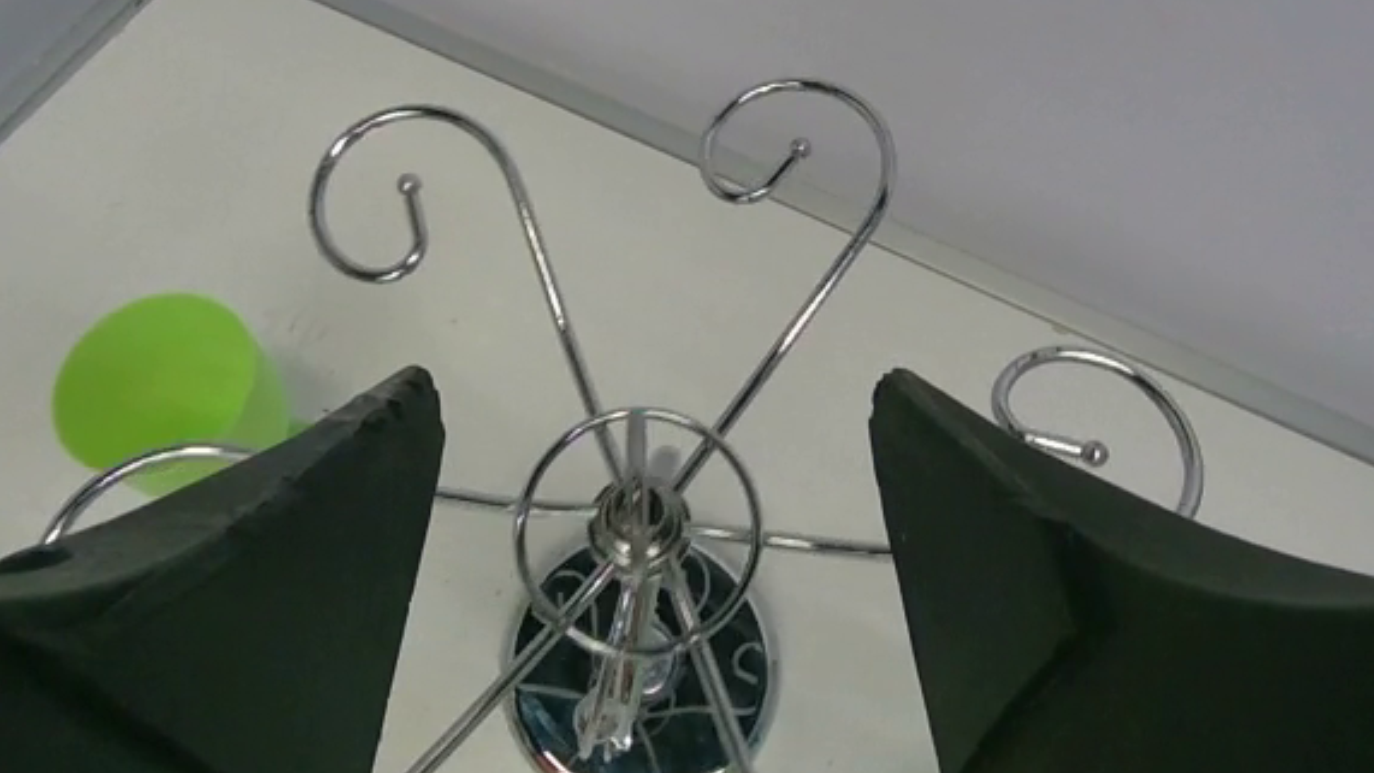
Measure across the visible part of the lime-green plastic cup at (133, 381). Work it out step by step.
True size ≈ 8.7 cm
Edge pixels: (55, 392), (269, 364)
Apparent size = √((269 − 55)² + (392 − 364)²) = 216 px
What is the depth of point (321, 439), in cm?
11.1
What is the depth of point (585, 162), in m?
0.649
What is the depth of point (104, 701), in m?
0.061
